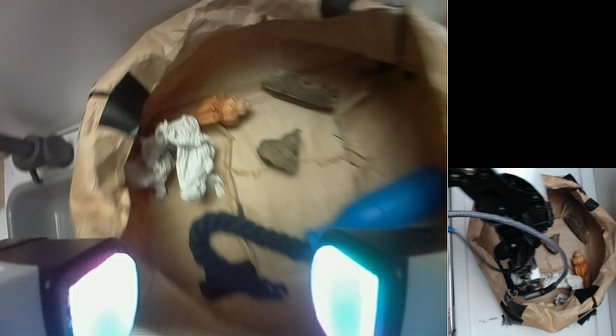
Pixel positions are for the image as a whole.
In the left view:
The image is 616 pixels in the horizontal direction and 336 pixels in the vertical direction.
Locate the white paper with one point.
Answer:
[183, 157]

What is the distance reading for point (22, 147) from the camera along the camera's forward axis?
245 mm

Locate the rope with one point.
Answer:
(201, 241)

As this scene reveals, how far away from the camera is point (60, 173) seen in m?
0.278

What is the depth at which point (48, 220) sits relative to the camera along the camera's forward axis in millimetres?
294

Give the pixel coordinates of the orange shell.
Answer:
(221, 110)

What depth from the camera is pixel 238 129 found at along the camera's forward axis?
0.686ft
